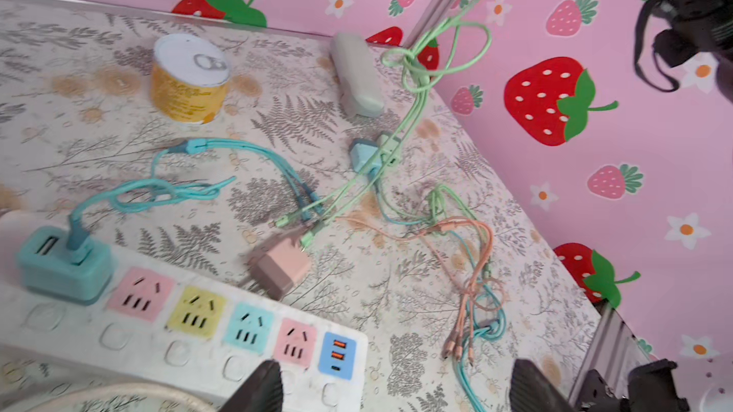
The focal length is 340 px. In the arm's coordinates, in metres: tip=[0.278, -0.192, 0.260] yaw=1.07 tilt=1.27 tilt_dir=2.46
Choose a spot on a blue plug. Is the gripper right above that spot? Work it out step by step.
Blue plug: at (63, 264)
Where the gripper would land: below the image
Offset right in the image ≈ -0.134 m
Offset up in the image ≈ 0.086 m
Image right, in the arm's axes = (cos(yaw), sin(yaw)) = (cos(1.07), sin(1.07)) = (0.480, 0.877)
Image up, in the arm's axes = (-sin(yaw), cos(yaw)) = (-0.877, 0.480)
Move = offset right × image right + offset up × image up = -0.134 × (0.480, 0.877) + 0.086 × (-0.877, 0.480) = (-0.140, -0.076) m
New position = tip + move = (0.278, -0.192) + (-0.140, -0.076) = (0.138, -0.268) m
Length of the move = √((-0.140)² + (-0.076)²) = 0.159 m
Lined up (within 0.02 m)? 0.159 ≥ 0.02, so no
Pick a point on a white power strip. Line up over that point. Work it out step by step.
White power strip: at (2, 301)
Where the gripper would land: below the image
Offset right in the image ≈ -0.164 m
Offset up in the image ≈ 0.075 m
Image right, in the arm's axes = (cos(yaw), sin(yaw)) = (cos(1.07), sin(1.07)) = (0.480, 0.877)
Image up, in the arm's axes = (-sin(yaw), cos(yaw)) = (-0.877, 0.480)
Move = offset right × image right + offset up × image up = -0.164 × (0.480, 0.877) + 0.075 × (-0.877, 0.480) = (-0.144, -0.108) m
New position = tip + move = (0.278, -0.192) + (-0.144, -0.108) = (0.134, -0.300) m
Length of the move = √((-0.144)² + (-0.108)²) = 0.180 m
Already lined up (within 0.02 m)? 0.180 ≥ 0.02, so no
